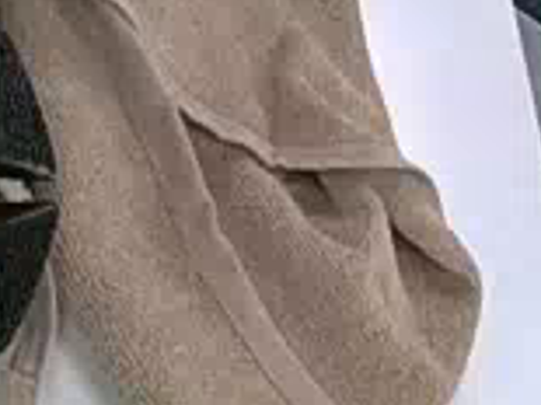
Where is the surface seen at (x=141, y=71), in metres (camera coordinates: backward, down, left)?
(-0.264, -0.045, 0.044)

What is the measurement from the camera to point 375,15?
448 millimetres

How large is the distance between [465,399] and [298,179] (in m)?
0.139

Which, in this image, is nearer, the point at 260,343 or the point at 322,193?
the point at 260,343

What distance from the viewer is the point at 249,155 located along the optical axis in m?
0.310

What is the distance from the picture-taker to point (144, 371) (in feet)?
0.807

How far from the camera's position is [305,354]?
295 millimetres

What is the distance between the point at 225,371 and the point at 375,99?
0.168 meters

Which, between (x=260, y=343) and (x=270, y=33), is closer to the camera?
(x=260, y=343)

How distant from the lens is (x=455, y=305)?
34.7 cm

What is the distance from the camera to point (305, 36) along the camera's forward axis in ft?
1.168

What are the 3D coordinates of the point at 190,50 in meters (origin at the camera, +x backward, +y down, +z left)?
(-0.310, -0.062, 0.032)

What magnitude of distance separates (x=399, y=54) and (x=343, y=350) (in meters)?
0.217

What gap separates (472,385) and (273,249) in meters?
0.142

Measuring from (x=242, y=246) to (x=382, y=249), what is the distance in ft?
0.201

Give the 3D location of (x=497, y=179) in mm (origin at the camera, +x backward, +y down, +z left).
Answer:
(-458, -14, -140)

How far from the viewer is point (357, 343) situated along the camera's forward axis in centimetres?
29.7

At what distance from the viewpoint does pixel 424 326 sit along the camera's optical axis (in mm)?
341

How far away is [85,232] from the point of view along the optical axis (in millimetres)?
250
